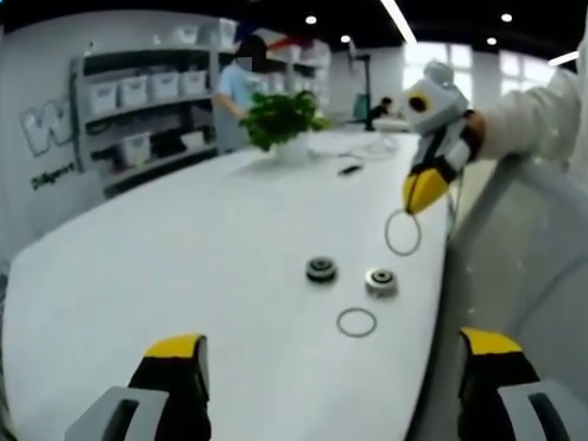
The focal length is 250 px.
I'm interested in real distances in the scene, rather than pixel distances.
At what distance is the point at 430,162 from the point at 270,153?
112.0 cm

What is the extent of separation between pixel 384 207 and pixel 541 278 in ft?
1.406

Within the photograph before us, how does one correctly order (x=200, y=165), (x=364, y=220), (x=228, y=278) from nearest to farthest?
(x=228, y=278), (x=364, y=220), (x=200, y=165)

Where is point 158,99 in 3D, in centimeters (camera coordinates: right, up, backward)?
(-126.3, 107.2, -186.0)

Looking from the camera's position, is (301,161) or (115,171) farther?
(115,171)

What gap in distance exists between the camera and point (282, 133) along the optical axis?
0.916 meters

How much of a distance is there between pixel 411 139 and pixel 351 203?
1.271 metres

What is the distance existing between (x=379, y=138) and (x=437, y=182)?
1.458 metres

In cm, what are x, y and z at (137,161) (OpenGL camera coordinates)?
(-149.2, 54.2, -199.6)

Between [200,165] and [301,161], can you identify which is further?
[200,165]

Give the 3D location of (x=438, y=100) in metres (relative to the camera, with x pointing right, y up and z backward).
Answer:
(0.160, 0.139, -0.229)

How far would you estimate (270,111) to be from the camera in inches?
34.93

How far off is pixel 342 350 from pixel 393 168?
0.765 metres

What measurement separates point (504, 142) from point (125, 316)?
22.61 inches

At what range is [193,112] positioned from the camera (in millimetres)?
2726

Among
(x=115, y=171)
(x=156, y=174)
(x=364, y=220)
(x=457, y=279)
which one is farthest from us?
(x=156, y=174)

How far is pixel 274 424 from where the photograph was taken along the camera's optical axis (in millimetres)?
162

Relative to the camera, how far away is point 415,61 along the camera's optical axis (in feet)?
13.060

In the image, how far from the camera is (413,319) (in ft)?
0.823

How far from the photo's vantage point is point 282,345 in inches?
9.70

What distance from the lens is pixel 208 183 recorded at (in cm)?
87.9

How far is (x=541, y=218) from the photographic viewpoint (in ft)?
0.530

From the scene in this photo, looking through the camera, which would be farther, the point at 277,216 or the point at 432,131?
the point at 277,216
